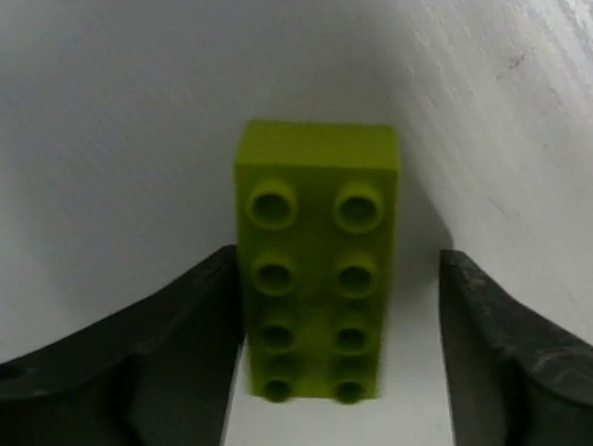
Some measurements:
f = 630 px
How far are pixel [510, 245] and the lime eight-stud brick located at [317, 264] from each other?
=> About 50 mm.
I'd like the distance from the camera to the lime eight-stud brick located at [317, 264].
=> About 131 mm.
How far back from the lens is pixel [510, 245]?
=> About 147 mm.
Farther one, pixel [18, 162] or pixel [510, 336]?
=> Pixel [18, 162].
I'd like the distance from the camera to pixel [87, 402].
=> About 69 mm.
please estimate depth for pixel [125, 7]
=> About 125 mm.
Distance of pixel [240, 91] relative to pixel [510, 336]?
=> About 75 mm.
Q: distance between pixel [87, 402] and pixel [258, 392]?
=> About 90 mm.
